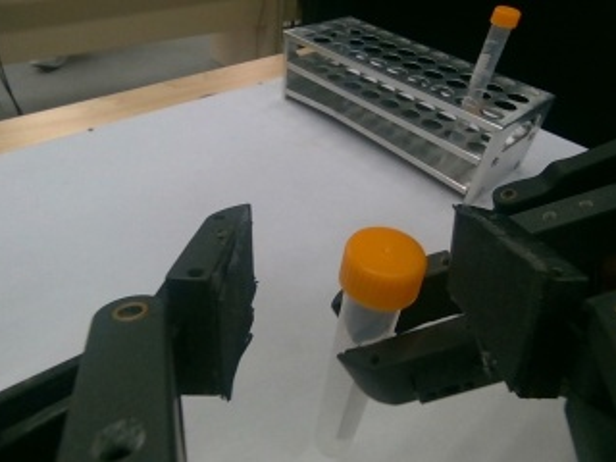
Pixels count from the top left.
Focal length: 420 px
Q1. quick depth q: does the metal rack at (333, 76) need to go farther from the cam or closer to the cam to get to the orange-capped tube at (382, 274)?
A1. closer

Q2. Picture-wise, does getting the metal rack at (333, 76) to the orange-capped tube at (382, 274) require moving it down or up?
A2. down

